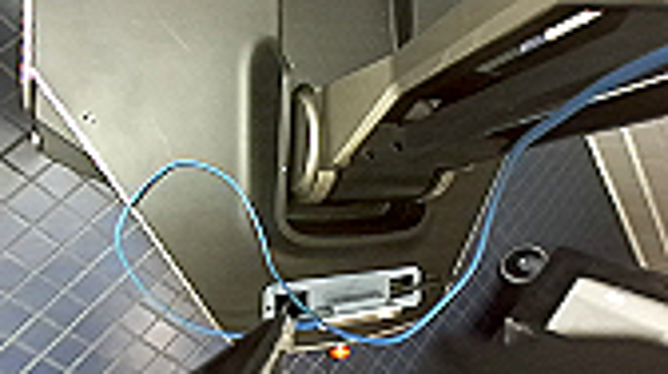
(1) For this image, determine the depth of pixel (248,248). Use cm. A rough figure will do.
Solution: 39 cm
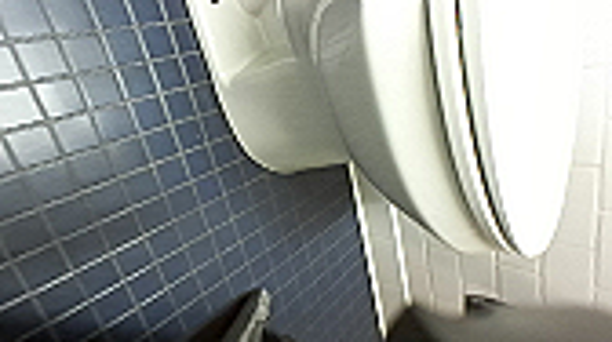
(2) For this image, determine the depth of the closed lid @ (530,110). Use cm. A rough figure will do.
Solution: 30 cm
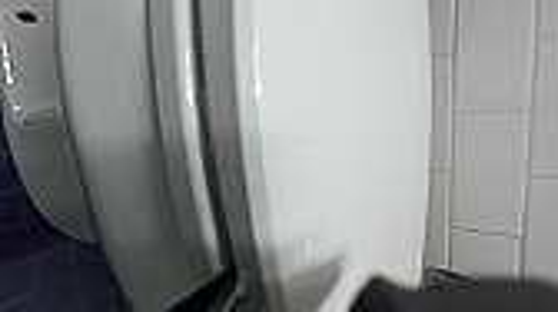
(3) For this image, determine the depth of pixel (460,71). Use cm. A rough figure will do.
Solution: 42 cm
